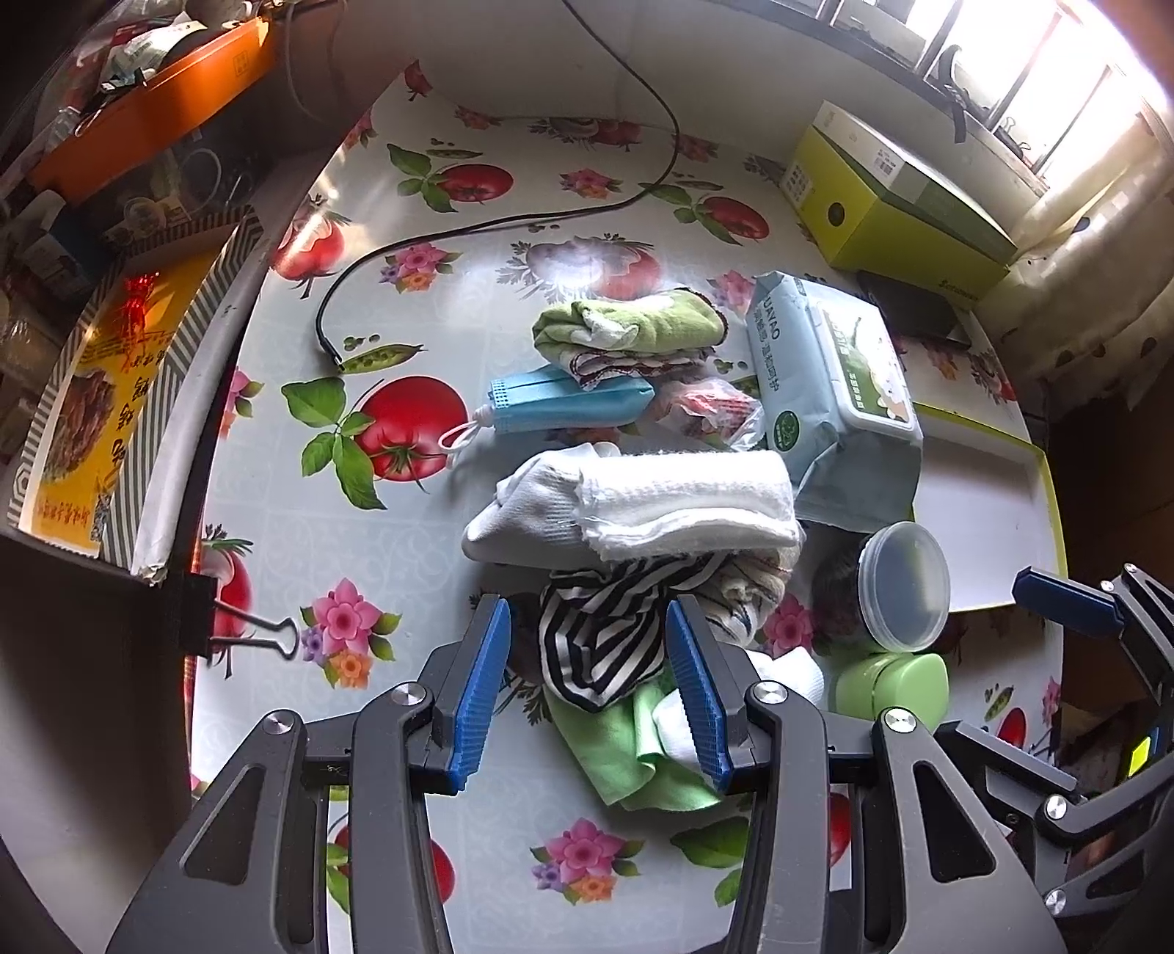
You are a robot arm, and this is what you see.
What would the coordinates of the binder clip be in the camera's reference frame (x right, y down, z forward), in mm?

(-190, 79, 196)

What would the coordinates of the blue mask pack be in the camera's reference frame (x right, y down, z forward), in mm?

(-9, -45, 231)

